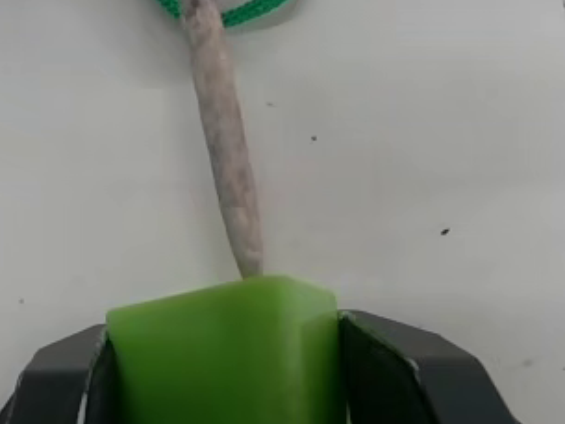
Along the camera's viewing axis, the point at (306, 112) is 114 mm out.
In the depth comparison of the point at (441, 86) and the point at (388, 380), the closer one is the point at (388, 380).
The estimated depth of the point at (147, 71) from the camera is 112 mm.
Relative to the camera, the point at (334, 373) sits at a depth of 90 mm.
